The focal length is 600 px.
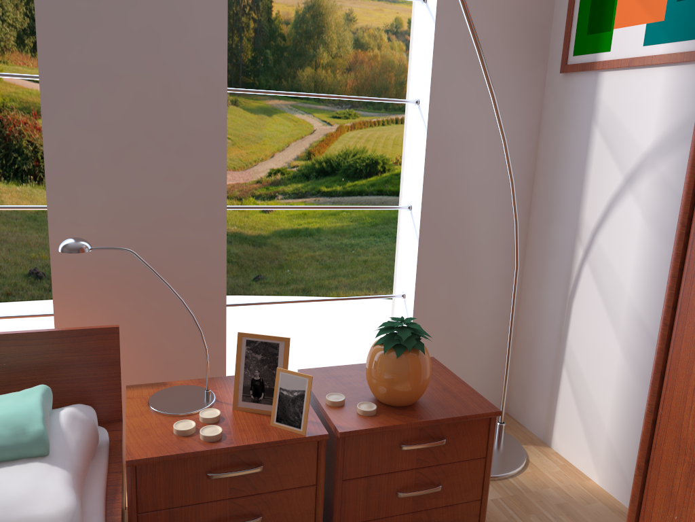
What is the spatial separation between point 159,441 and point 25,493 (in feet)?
0.87

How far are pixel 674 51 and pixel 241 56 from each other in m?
2.66

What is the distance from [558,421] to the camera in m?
2.17

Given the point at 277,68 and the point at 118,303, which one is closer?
the point at 118,303

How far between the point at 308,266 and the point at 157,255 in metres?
2.22

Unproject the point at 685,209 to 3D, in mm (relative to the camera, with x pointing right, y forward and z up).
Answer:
(626, 1114, 96)

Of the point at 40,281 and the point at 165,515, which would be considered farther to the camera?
the point at 40,281

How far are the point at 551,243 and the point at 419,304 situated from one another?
53cm

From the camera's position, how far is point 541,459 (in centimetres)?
213

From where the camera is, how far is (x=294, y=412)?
1.38 m

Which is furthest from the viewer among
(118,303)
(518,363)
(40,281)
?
(40,281)

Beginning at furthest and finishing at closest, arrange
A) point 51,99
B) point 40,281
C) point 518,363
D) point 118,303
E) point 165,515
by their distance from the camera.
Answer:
point 40,281 > point 518,363 > point 118,303 > point 51,99 > point 165,515

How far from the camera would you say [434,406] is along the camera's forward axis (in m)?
1.55

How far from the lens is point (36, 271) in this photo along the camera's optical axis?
368 centimetres

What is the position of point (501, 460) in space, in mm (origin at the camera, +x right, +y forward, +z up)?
(533, 2085, -690)

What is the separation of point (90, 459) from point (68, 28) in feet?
3.73

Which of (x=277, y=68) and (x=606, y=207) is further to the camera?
(x=277, y=68)

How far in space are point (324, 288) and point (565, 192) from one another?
224 cm

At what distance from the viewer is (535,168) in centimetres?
225

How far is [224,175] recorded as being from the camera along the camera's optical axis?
1876 mm

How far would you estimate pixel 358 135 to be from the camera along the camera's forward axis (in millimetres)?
3879

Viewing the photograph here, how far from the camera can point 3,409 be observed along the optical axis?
1.33 meters

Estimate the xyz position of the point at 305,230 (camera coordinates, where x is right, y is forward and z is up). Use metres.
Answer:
(-0.28, 4.00, 0.20)
